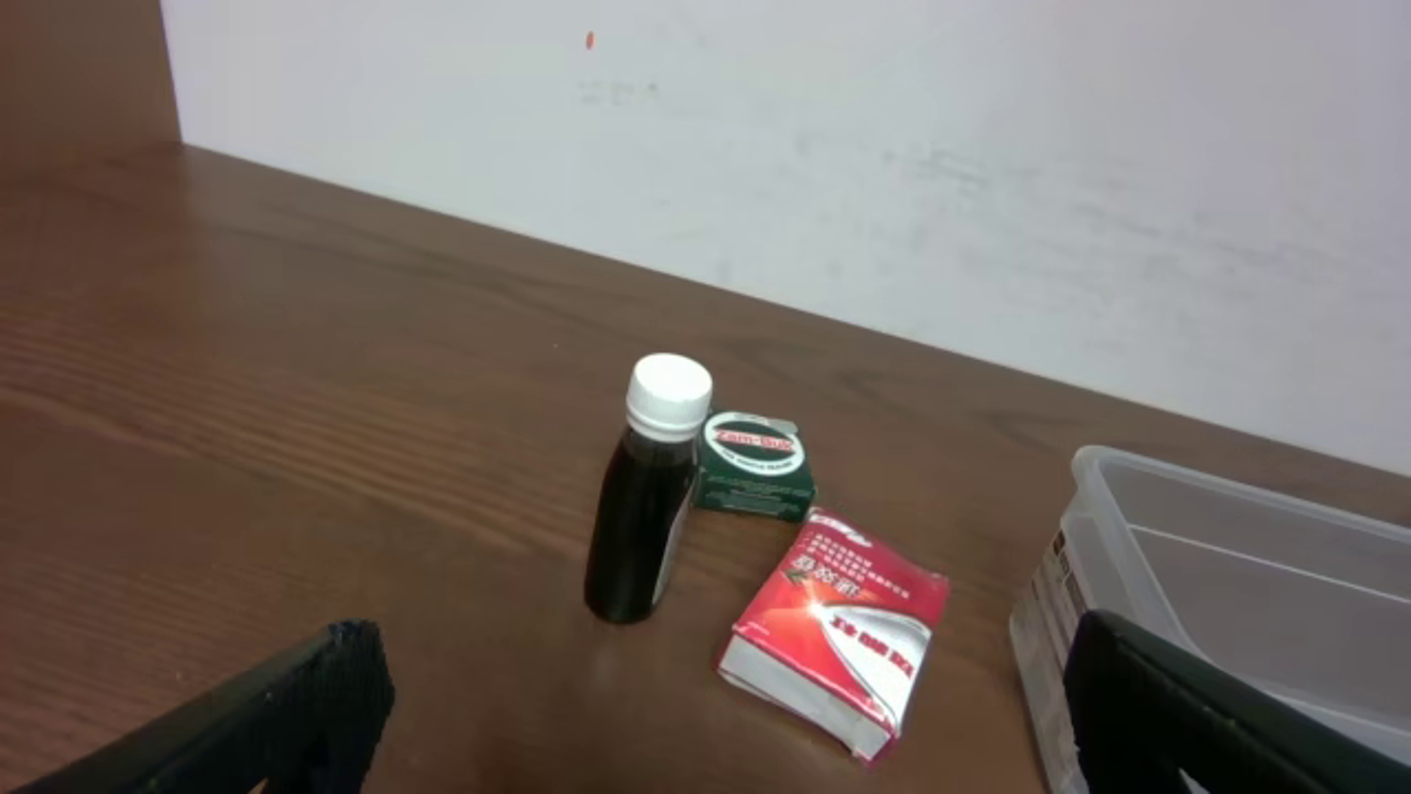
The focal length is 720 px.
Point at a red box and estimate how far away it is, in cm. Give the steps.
Pixel: (825, 651)
Edges: (763, 589), (916, 675)
Span in pixels = √((916 - 763)² + (675 - 589)²) = 176 px
Physical span ≈ 6.6 cm
Depth = focal length × physical span / span in pixels = 720 × 6.6 / 176 = 27.0 cm
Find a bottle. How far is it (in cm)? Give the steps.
Pixel: (649, 477)
Edges: (606, 480), (690, 498)
Span in pixels = √((690 - 606)² + (498 - 480)²) = 86 px
Physical span ≈ 3.3 cm
Depth = focal length × physical span / span in pixels = 720 × 3.3 / 86 = 27.6 cm
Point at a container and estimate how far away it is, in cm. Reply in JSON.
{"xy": [1257, 574], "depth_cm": 32.2}
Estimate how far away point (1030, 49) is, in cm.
50.0
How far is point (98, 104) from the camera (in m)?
0.562
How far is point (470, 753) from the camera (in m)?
0.243
